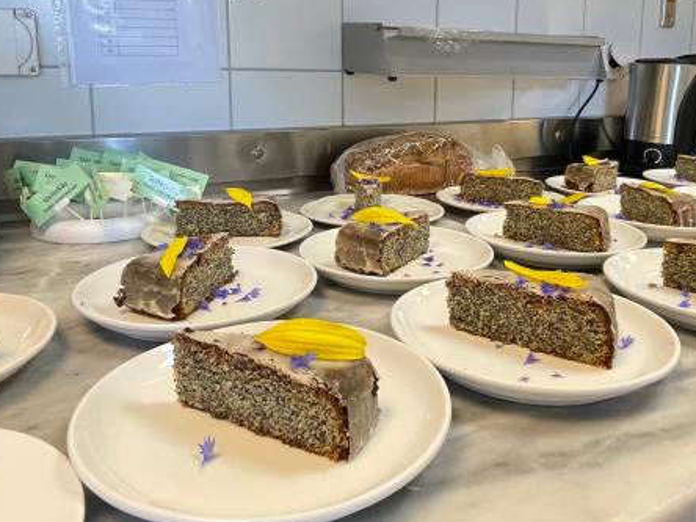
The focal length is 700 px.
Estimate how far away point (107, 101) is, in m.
0.759
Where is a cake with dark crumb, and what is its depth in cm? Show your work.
Position in the image: (278, 392)
Endpoints: (171, 358), (378, 422)
Apparent span = √((378 − 171)² + (422 − 358)²) = 217 px
Real span ≈ 11.4 cm
Distance from the camera = focal length × real span / apparent span = 700 × 11.4 / 217 = 36.8 cm
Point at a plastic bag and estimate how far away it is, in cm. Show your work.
Position in the image: (414, 162)
Endpoints: (333, 165), (508, 157)
Apparent span = √((508 − 333)² + (165 − 157)²) = 175 px
Real span ≈ 21.3 cm
Distance from the camera = focal length × real span / apparent span = 700 × 21.3 / 175 = 85.2 cm
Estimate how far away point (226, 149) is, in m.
0.803
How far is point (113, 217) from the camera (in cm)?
65.9
